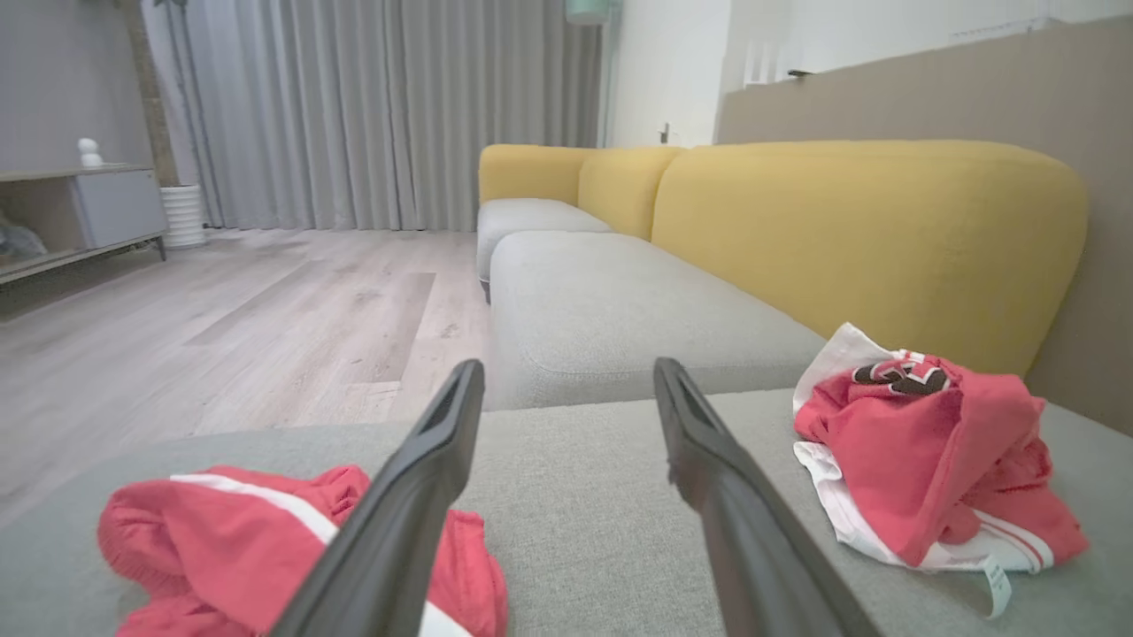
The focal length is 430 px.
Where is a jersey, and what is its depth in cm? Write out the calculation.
Position in the image: (928, 452)
Edges: (894, 565), (988, 374)
Span in pixels = √((988 − 894)² + (565 − 374)²) = 213 px
Real span ≈ 13.2 cm
Distance = focal length × real span ÷ span in pixels = 430 × 13.2 ÷ 213 = 26.6 cm
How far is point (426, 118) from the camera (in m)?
3.178
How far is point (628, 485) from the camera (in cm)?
32.4
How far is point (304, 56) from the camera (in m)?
2.864
